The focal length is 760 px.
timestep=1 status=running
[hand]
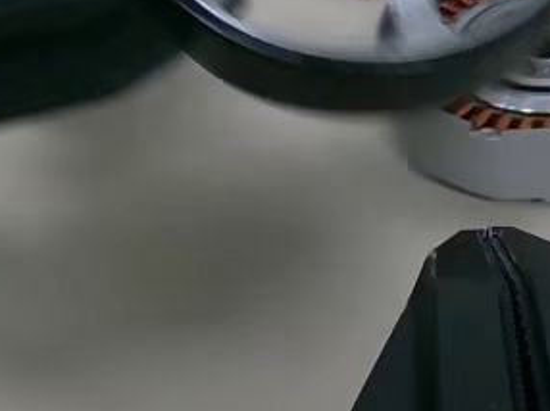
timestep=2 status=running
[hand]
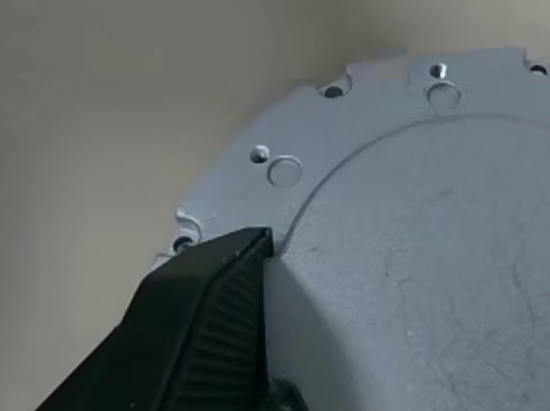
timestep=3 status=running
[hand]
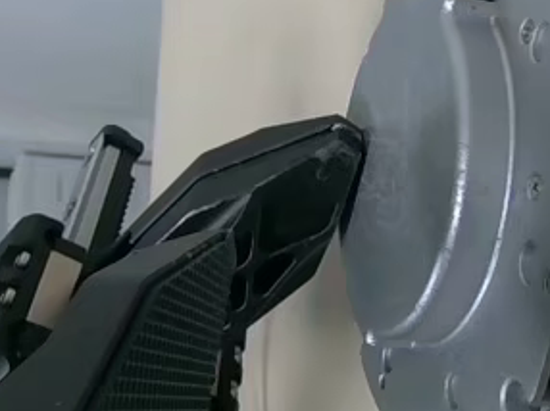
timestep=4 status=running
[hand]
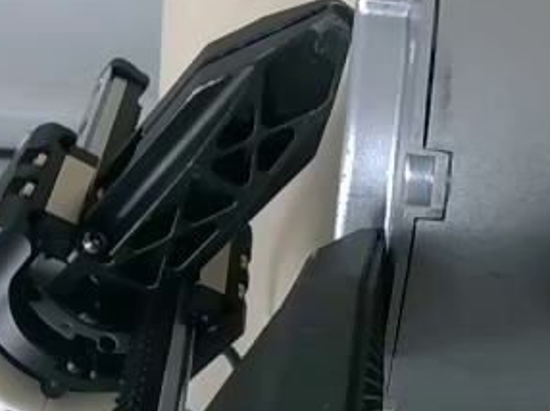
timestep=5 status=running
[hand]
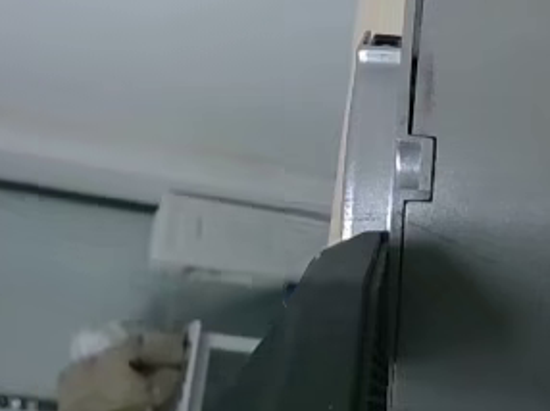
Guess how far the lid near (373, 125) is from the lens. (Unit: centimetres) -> 9.8 centimeters
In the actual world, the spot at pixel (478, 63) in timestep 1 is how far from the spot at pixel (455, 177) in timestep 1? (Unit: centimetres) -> 8.4 centimeters
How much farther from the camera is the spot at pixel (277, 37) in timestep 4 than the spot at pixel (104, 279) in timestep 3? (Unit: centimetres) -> 5.2 centimeters
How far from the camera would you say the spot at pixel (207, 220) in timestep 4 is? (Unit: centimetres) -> 14.7 centimeters
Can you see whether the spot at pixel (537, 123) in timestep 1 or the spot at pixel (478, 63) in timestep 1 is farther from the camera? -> The spot at pixel (537, 123) in timestep 1
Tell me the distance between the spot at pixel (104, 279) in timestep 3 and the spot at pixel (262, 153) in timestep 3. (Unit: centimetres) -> 6.9 centimeters
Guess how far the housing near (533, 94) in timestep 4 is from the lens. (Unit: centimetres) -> 7.9 centimeters
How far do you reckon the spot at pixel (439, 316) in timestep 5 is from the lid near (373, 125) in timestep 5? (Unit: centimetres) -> 2.6 centimeters
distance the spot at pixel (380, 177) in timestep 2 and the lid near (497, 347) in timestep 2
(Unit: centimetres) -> 2.6 centimeters
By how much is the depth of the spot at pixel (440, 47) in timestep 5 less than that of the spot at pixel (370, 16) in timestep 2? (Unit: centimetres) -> 6.6 centimeters
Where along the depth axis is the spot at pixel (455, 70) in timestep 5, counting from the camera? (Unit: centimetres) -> 9.4 centimeters
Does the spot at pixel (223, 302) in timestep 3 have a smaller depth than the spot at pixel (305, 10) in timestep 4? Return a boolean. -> True
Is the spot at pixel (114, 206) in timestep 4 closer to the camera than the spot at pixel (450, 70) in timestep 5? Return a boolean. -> False
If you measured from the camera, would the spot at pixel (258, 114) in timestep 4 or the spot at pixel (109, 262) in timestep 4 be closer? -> The spot at pixel (258, 114) in timestep 4
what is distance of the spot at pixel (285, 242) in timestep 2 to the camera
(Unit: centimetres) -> 9.7 centimeters
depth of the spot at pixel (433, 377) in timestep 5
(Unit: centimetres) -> 9.6 centimeters
